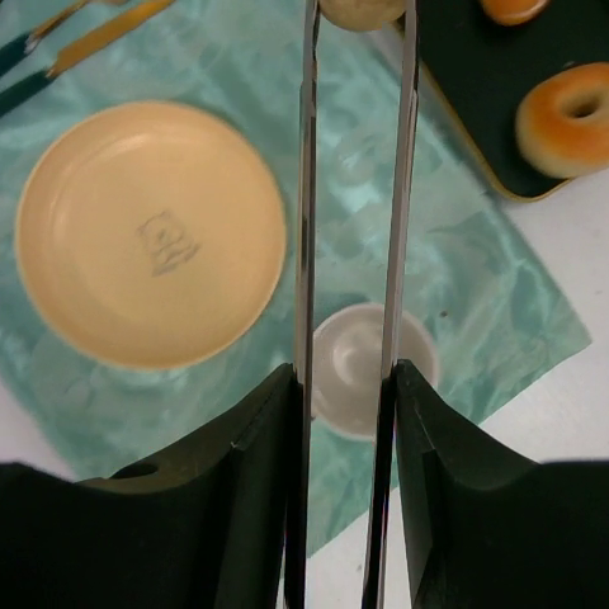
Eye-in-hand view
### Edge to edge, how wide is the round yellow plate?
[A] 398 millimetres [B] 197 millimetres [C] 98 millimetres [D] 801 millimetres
B

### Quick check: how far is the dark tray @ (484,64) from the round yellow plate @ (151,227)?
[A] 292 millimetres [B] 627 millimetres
A

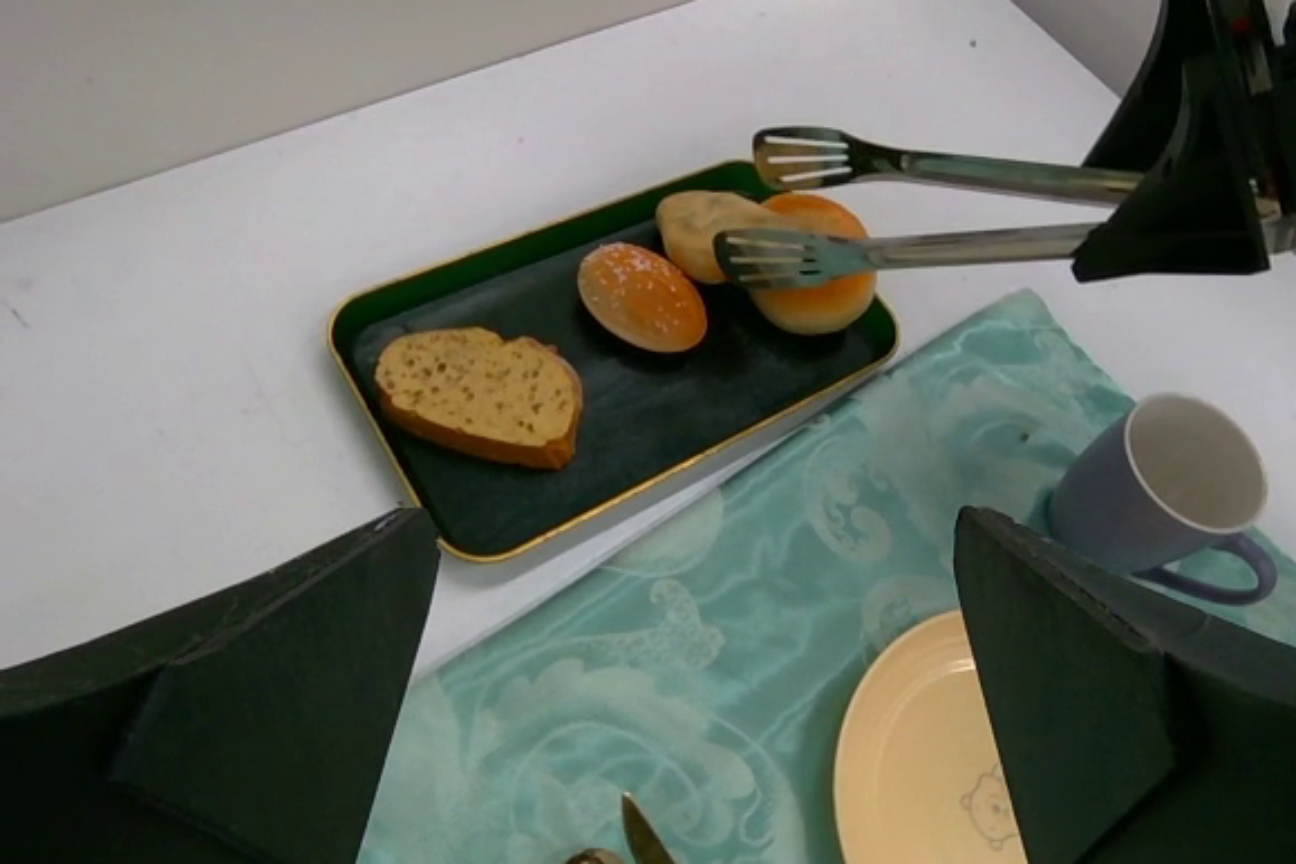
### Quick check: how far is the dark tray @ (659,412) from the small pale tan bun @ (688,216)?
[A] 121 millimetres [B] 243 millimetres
A

